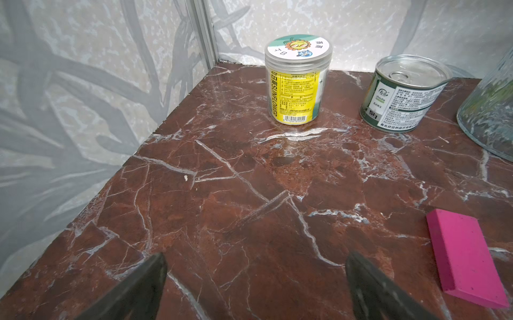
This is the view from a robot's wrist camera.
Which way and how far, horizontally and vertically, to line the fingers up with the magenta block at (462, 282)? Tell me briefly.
It needs 0.146 m to the right and 0.042 m down.
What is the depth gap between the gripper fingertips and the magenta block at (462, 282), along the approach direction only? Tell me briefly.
0.013 m.
